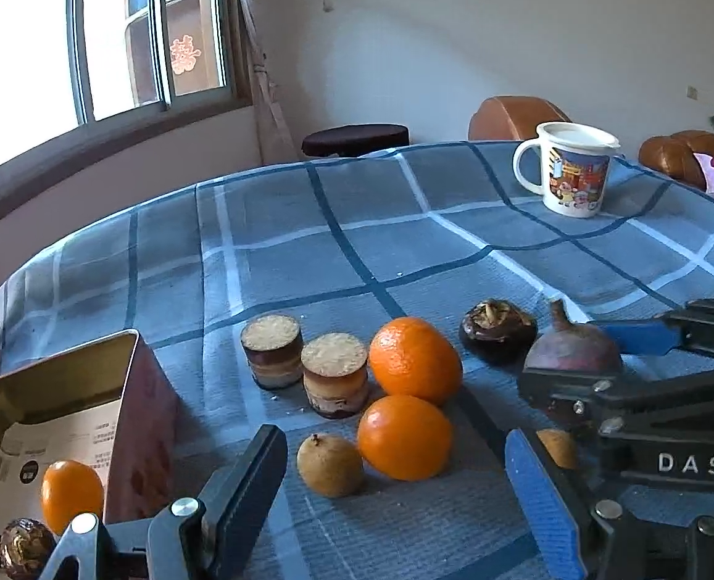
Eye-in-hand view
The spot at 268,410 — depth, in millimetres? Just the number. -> 192
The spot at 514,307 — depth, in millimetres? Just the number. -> 208
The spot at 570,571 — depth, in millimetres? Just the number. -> 53
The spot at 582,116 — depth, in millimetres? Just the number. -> 2023
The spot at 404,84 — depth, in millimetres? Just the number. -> 2224
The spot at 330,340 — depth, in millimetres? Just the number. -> 193
